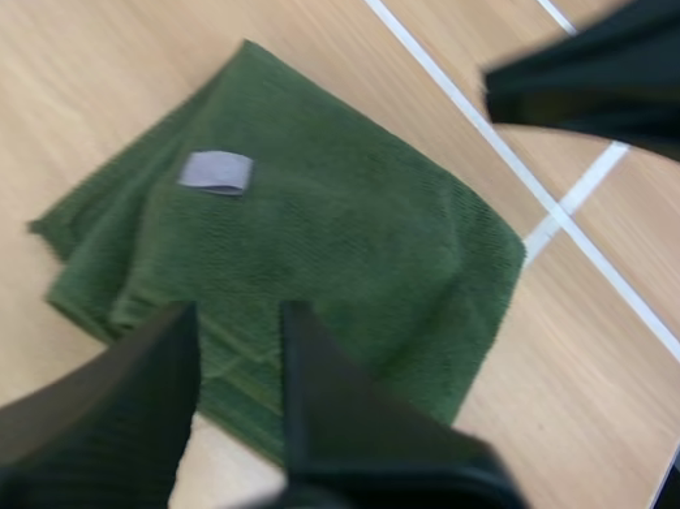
Input: narrower than 46 mm, the small grey sewn label? Answer in JSON.
Output: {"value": true}
Input: distance the towel at (x=345, y=223) and the small grey sewn label at (x=212, y=171)
Answer in mm. Answer in JSON.
Output: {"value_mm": 71}
